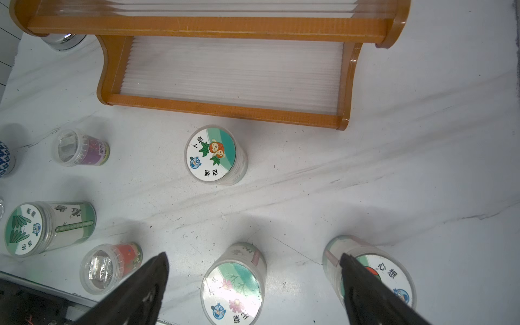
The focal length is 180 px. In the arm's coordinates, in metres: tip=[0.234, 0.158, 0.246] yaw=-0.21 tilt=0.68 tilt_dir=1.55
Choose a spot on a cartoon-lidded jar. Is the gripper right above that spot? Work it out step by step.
Cartoon-lidded jar: pixel (215, 158)
Where the gripper would land: (272, 222)
Offset right in the picture: about -0.078 m
Offset up in the picture: about 0.089 m
Picture right, in the arm's axes = (cos(yaw), sin(yaw)) = (cos(-0.21), sin(-0.21)) = (0.978, -0.208)
Picture up, in the arm's axes = (-sin(yaw), cos(yaw)) = (0.208, 0.978)
Move = offset right * picture right + offset up * picture up = -0.078 * (0.978, -0.208) + 0.089 * (0.208, 0.978) = (-0.058, 0.103) m
Target = tip + move = (0.234, 0.158) + (-0.058, 0.103) = (0.176, 0.261) m
Length of the move = sqrt((-0.058)^2 + 0.103^2) = 0.118 m
Lined up (within 0.02 m)? 0.118 >= 0.02, so no
